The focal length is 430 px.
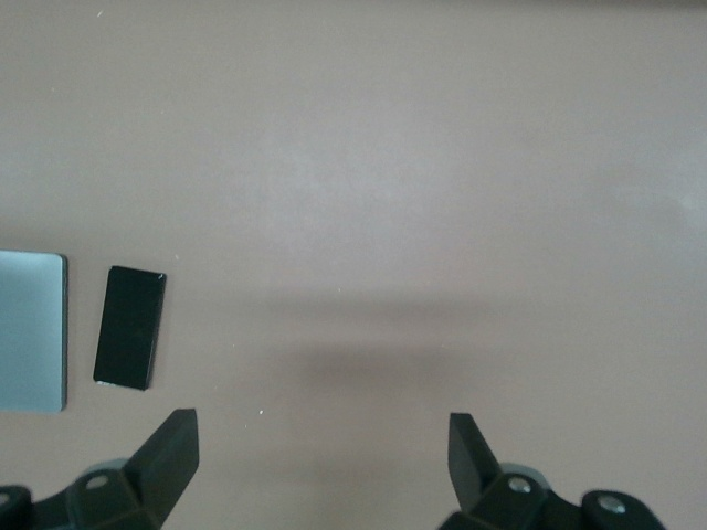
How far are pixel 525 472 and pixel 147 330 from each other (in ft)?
1.747

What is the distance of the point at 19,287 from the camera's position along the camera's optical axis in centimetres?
54.9

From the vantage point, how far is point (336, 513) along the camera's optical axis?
586 mm

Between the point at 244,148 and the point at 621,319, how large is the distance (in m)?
0.544

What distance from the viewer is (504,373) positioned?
22.45 inches

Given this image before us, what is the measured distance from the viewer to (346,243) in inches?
21.87

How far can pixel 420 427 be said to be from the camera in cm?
57.6

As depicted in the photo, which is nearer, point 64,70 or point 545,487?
point 545,487

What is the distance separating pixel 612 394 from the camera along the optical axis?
0.573 meters

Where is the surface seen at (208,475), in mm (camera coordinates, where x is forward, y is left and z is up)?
(580, 203, -286)

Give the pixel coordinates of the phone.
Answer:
[128, 327]

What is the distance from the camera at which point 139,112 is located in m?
0.541

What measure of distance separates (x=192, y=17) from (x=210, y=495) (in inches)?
24.83

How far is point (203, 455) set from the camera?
578mm

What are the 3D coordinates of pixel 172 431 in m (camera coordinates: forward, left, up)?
(0.131, 0.057, -0.051)

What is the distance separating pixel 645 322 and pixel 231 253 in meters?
0.557
